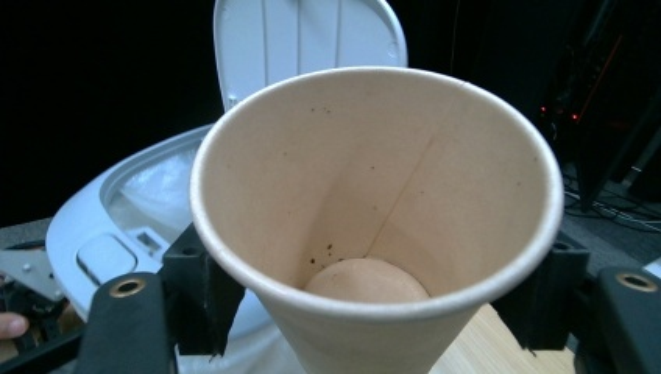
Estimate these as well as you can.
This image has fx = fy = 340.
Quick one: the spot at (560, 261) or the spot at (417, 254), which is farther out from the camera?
The spot at (417, 254).

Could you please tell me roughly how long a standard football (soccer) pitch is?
About 105 metres

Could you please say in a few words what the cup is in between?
The two black gripper jaws

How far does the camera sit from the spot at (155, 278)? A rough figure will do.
7 centimeters.

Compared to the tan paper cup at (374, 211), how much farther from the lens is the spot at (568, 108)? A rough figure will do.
157 centimeters.

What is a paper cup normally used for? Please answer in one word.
Drinking

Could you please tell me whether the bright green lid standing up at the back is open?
The lid at the back is open, but it is white rather than bright green.

